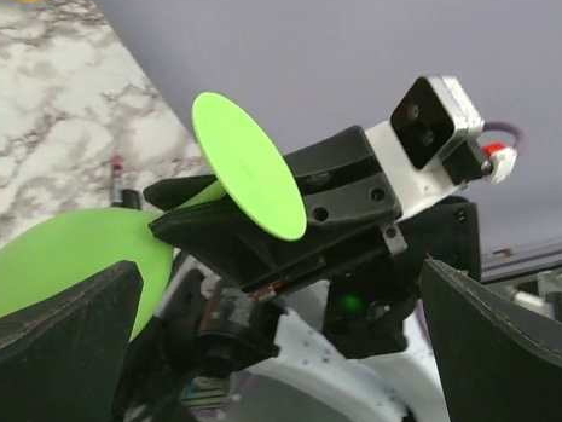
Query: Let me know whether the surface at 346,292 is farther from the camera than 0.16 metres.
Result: yes
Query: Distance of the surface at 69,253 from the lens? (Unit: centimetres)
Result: It's about 21.3 centimetres away.
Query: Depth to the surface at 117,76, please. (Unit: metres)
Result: Maybe 0.605 metres.
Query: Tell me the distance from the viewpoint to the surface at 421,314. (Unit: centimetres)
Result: It's about 41.5 centimetres away.
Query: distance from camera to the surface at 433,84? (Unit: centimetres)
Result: About 25.0 centimetres from the camera.
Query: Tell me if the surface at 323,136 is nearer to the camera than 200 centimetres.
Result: yes
